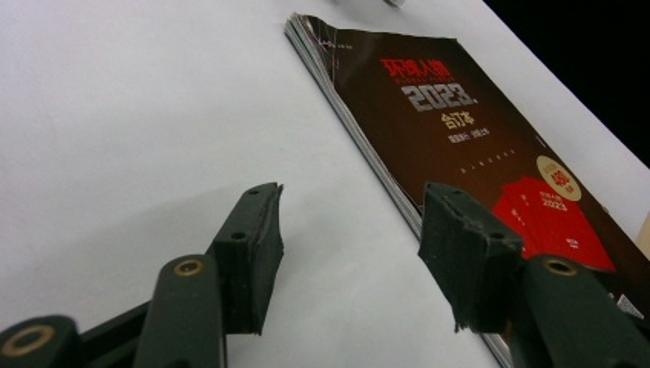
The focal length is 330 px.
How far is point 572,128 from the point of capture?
0.36 metres

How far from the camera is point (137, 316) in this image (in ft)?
0.21

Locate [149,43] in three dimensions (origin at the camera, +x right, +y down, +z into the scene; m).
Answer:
(-0.086, -0.069, 0.163)

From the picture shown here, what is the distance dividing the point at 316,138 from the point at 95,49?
0.11 metres

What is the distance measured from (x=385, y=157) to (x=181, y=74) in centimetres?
11.2

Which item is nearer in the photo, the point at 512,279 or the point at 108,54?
the point at 512,279

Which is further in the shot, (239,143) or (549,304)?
(239,143)

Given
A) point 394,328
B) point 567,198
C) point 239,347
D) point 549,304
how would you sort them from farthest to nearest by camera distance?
point 567,198 → point 394,328 → point 239,347 → point 549,304

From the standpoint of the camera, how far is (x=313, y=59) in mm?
201

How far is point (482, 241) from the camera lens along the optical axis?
71 mm

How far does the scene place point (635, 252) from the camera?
254 mm

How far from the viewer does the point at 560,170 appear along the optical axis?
0.27m

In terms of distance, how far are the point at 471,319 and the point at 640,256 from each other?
0.28 metres

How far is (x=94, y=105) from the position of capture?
0.434ft

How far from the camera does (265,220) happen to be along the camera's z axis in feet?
0.28

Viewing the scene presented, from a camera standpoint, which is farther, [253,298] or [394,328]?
[394,328]

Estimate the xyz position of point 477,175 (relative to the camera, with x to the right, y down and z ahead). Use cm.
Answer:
(10.0, -0.6, 21.6)

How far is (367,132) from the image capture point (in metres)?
0.19

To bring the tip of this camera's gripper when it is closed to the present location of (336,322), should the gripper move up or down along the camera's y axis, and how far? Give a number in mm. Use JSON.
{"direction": "down", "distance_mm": 46}

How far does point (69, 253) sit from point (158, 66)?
0.10 metres

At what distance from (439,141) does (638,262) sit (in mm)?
185

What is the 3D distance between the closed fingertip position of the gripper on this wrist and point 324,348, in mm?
53

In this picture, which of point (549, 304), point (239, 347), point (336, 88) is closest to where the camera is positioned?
point (549, 304)

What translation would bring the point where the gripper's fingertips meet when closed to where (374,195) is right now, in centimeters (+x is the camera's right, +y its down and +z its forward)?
(1.7, -0.2, 6.0)

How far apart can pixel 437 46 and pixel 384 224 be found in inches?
8.57

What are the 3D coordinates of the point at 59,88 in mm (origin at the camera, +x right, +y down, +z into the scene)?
(-105, -38, 130)

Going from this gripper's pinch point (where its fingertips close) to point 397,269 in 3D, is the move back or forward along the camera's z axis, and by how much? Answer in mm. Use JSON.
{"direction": "forward", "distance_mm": 40}
